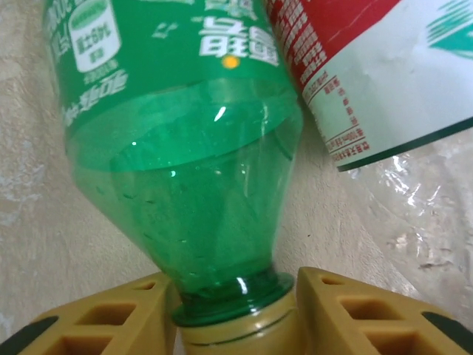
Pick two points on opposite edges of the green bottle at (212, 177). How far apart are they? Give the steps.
Actual span ~ 5.4 cm
Endpoints: (74, 177), (289, 177)
Apparent span = 289 - 74 = 215 px
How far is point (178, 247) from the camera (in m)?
0.066
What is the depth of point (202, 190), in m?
0.061
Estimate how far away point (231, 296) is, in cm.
6.6
